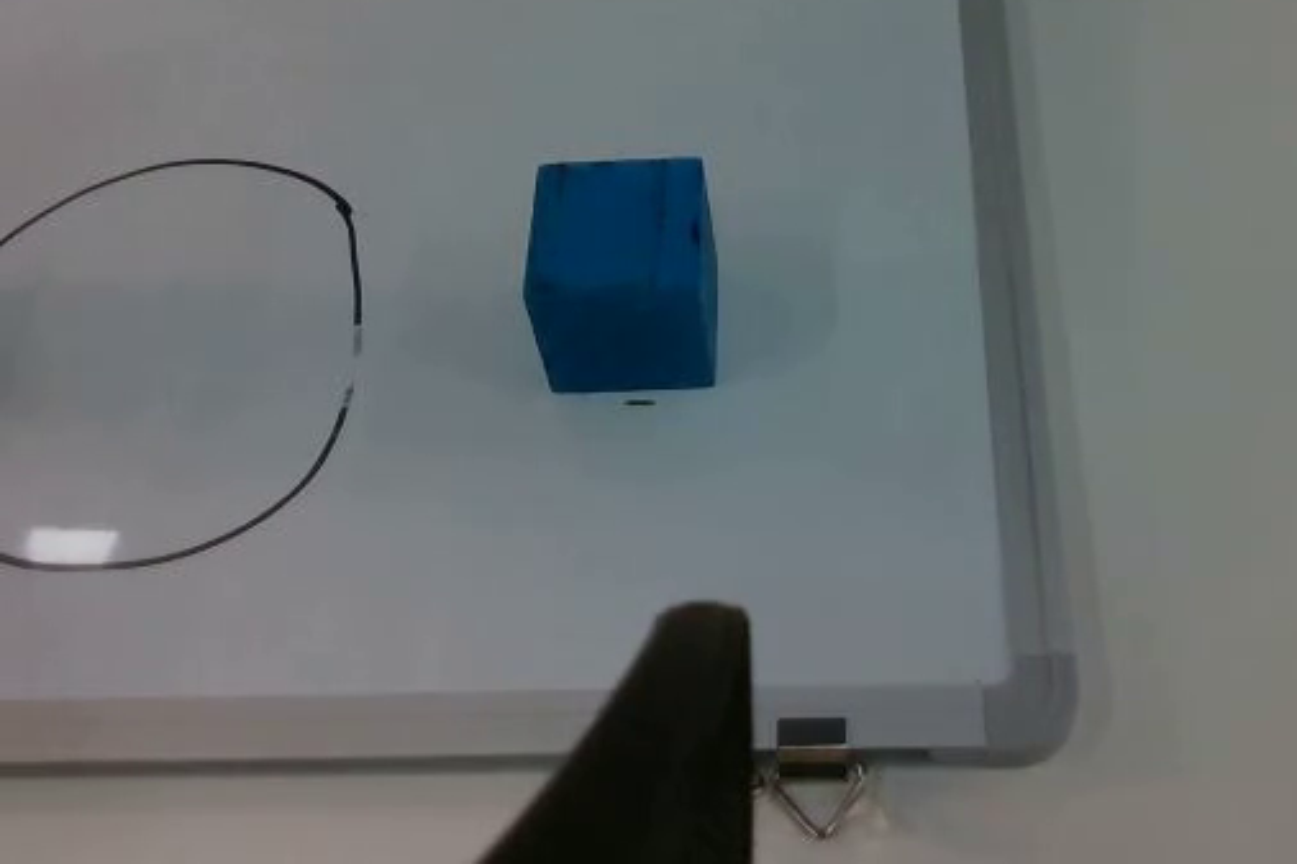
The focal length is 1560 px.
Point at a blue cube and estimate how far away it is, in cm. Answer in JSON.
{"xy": [624, 260], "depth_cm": 42.7}
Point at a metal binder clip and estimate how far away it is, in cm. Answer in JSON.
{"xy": [811, 747], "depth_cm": 38.8}
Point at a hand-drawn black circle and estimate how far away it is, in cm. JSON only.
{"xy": [173, 165], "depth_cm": 53.6}
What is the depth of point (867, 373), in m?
0.463
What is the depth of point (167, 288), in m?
0.500
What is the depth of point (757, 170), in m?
0.519
